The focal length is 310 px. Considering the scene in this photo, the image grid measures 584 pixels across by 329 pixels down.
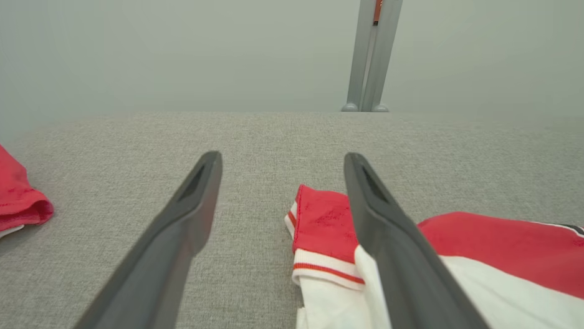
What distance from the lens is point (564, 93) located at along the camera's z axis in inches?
27.92

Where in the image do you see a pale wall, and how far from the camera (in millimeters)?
[124,25], 582 millimeters

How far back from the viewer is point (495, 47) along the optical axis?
2.097 feet

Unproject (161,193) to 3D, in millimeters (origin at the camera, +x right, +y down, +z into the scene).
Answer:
(-110, 25, 251)

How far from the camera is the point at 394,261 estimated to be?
74 millimetres

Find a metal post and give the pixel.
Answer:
(387, 25)

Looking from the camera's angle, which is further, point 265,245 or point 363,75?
point 363,75

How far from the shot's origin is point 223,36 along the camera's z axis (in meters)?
0.607

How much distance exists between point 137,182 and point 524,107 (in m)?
0.835

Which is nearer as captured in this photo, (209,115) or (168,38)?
(209,115)

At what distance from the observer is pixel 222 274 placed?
0.195 meters

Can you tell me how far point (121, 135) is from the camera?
0.330 m

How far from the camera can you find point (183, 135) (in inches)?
13.11

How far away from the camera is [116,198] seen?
24.6 cm

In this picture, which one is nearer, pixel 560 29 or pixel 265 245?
pixel 265 245

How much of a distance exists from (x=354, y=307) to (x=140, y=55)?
0.653 meters

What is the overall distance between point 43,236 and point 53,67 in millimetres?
599

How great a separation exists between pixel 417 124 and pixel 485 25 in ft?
1.346

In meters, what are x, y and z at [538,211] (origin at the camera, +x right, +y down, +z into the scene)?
(0.197, 0.037, 0.252)
